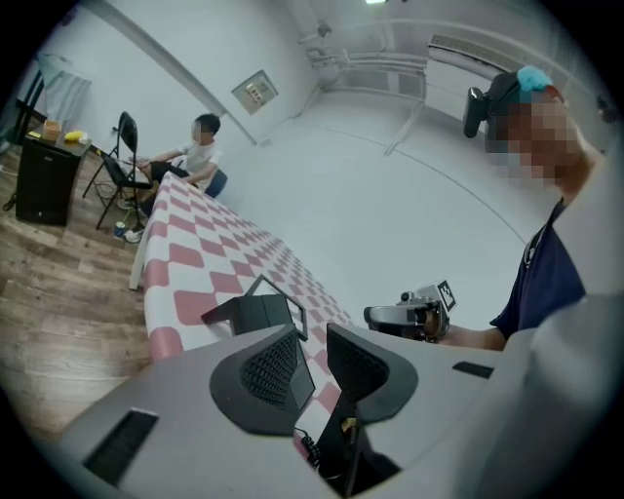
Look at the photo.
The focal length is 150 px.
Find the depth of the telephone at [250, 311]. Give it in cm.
17.8 cm
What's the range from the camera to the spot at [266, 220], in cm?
147.1 cm
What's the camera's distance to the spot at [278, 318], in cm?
22.1 cm
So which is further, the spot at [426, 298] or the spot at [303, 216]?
the spot at [303, 216]
